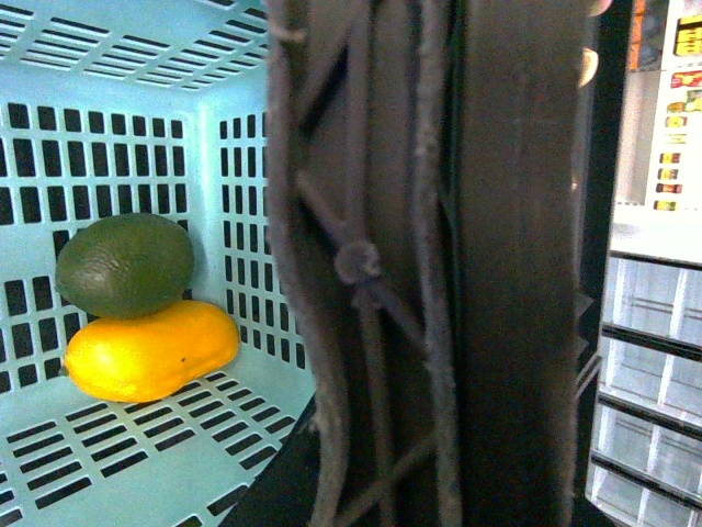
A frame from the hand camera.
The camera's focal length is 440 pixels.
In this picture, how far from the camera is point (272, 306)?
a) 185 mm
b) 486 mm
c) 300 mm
c) 300 mm
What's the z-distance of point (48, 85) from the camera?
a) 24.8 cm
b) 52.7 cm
a) 24.8 cm
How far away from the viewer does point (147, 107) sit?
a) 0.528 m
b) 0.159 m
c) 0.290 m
c) 0.290 m
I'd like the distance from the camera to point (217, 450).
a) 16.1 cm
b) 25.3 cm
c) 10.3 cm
b) 25.3 cm
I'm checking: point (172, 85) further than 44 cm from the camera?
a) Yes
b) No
b) No
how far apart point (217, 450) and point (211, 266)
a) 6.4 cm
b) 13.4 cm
b) 13.4 cm
